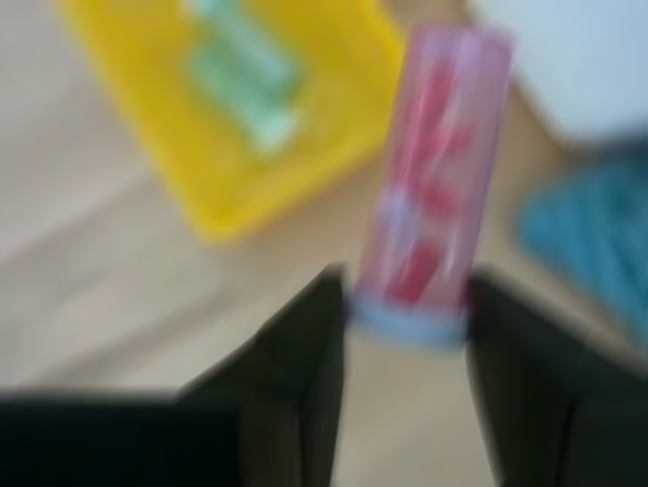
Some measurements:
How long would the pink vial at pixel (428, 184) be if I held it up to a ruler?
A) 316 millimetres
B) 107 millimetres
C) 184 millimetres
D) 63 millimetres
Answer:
D)
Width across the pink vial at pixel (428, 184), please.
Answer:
21 millimetres
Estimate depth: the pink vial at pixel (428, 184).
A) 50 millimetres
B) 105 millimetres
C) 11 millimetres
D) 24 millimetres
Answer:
B)
